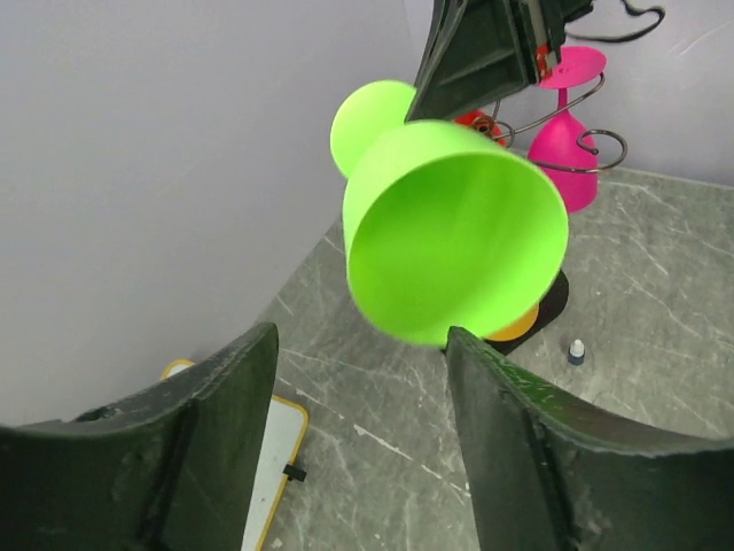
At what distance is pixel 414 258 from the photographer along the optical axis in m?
0.221

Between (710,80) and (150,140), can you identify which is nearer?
(150,140)

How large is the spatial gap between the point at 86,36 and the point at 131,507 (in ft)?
1.830

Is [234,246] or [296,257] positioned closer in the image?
[234,246]

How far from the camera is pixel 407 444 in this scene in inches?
23.91

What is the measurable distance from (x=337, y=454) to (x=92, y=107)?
526 millimetres

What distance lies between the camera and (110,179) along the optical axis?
20.95 inches

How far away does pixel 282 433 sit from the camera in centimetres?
62.6

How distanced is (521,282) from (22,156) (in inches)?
20.16

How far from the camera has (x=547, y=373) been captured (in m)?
0.609

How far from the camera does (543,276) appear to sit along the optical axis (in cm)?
17.8

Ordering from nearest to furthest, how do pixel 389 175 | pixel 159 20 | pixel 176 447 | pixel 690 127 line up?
pixel 176 447 → pixel 389 175 → pixel 159 20 → pixel 690 127

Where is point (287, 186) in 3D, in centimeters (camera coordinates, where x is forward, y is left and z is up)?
(76.6, 13.4, 15.7)

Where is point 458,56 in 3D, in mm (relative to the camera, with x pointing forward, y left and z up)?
(277, -57, 138)

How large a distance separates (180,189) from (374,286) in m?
0.502

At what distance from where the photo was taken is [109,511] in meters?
0.060

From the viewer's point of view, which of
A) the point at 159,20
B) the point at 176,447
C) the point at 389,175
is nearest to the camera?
the point at 176,447

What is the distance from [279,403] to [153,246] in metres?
0.279

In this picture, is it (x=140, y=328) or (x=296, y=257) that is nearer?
(x=140, y=328)

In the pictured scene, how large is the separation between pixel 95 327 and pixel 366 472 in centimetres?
40.3

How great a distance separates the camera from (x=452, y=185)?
21.5cm

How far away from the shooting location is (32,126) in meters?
0.455

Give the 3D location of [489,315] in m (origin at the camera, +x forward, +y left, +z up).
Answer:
(0.192, -0.053, -0.016)
